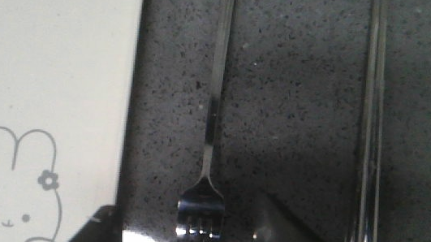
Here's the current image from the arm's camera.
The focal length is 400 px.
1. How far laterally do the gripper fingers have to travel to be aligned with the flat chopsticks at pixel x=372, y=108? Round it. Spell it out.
right by ten centimetres
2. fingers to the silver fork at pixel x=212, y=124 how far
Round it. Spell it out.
eleven centimetres
